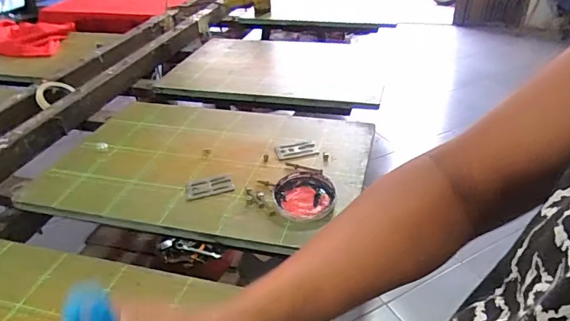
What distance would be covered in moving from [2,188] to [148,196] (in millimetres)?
304

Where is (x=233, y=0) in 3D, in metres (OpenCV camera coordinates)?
(-0.203, -0.630, 1.738)

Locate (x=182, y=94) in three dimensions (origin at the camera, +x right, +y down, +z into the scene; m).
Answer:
(-0.266, -0.172, 1.150)

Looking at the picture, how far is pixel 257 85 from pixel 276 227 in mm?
559

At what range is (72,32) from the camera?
5.041 feet

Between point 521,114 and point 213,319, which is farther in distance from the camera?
point 521,114

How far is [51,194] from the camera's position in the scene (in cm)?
77.7

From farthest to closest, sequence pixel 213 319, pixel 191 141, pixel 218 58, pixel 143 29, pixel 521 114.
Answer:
pixel 143 29 → pixel 218 58 → pixel 191 141 → pixel 521 114 → pixel 213 319

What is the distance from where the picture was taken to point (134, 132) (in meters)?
0.947

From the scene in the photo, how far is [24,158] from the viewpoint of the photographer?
904 millimetres

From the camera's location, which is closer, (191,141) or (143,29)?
(191,141)

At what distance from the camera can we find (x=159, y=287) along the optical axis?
23.71 inches

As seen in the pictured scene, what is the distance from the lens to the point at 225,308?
0.861ft

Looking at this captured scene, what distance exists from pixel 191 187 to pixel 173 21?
3.300 ft

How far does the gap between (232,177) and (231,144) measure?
0.427 ft

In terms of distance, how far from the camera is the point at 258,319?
0.267 m

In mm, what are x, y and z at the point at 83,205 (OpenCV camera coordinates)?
(-342, 77, 751)

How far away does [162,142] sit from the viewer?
0.916 m

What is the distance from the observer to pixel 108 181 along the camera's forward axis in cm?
80.7

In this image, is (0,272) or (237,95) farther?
(237,95)

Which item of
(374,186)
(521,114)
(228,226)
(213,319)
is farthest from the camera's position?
(228,226)

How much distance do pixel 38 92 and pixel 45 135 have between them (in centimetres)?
16.5

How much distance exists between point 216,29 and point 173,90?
2.101 feet
